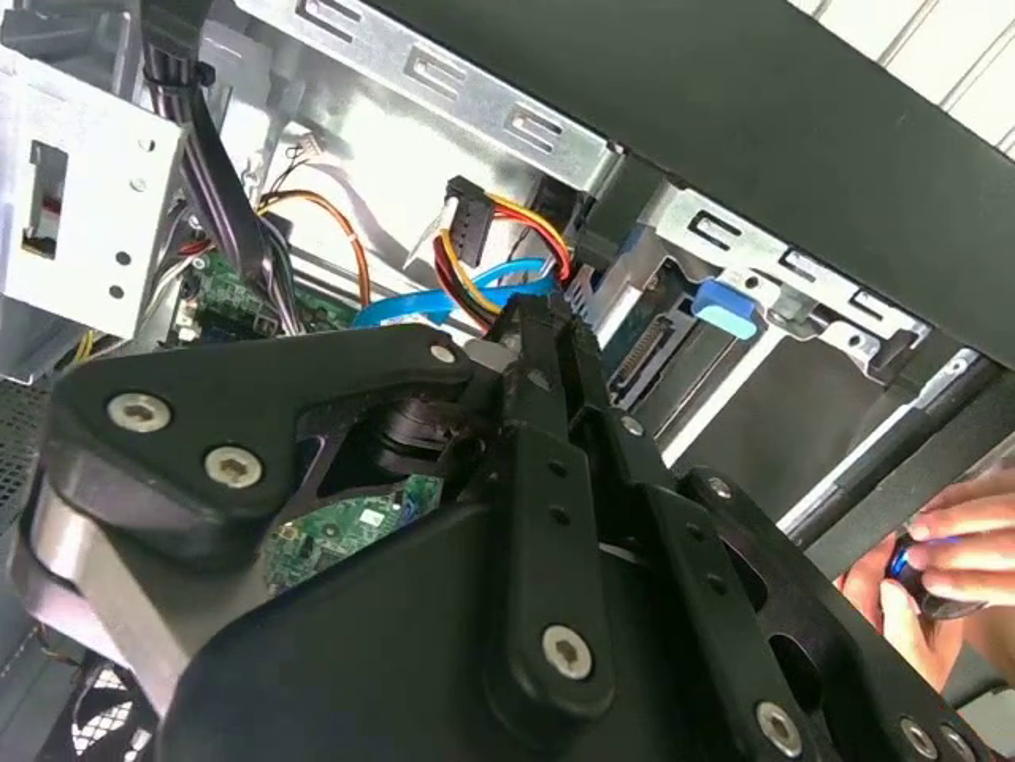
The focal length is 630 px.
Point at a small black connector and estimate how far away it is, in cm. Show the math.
Pixel: (473, 218)
Endpoints: (452, 223), (492, 218)
Apparent span = sqrt((492 - 452)^2 + (223 - 218)^2) = 40 px
True span ≈ 1.1 cm
Distance from the camera = focal length * true span / apparent span = 630 * 1.1 / 40 = 17.3 cm
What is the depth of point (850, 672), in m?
0.09
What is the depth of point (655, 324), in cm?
17.7
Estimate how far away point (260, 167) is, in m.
0.24
